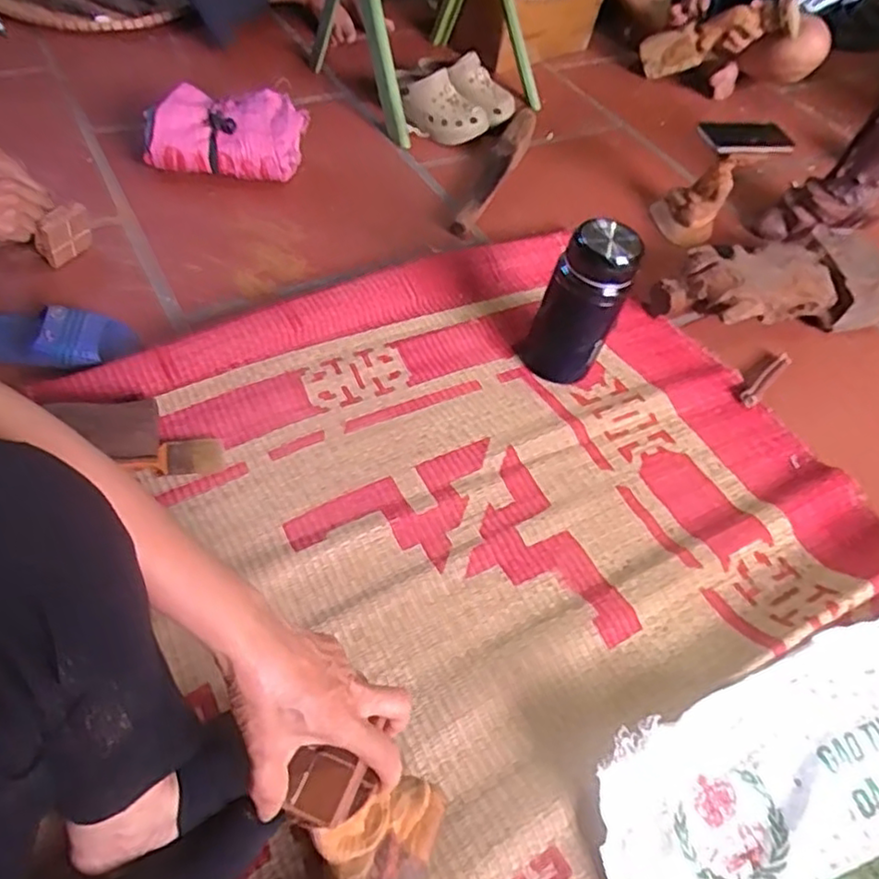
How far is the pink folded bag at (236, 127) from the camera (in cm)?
105.7
